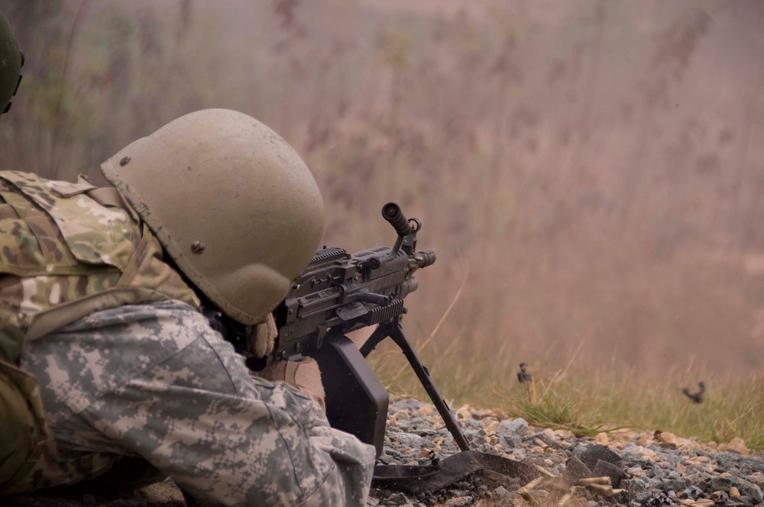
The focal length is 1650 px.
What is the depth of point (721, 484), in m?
6.926
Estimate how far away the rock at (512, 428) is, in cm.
793.0
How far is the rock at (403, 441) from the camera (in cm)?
738.7
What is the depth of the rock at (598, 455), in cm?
696.1
